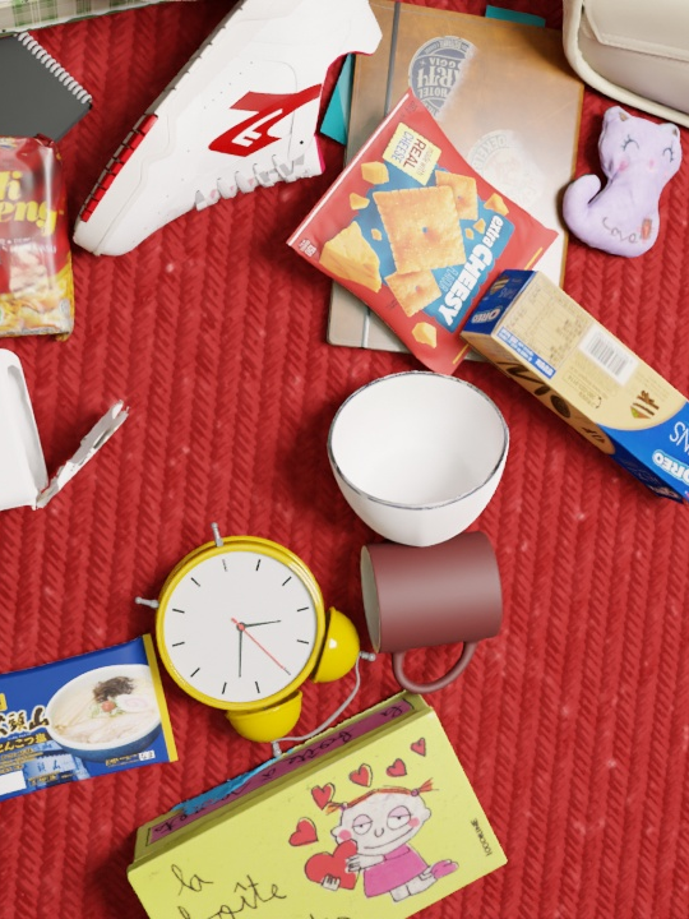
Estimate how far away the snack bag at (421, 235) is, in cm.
77.5
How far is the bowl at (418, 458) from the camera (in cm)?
76.9
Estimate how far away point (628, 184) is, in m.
0.80
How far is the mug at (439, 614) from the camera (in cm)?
79.1
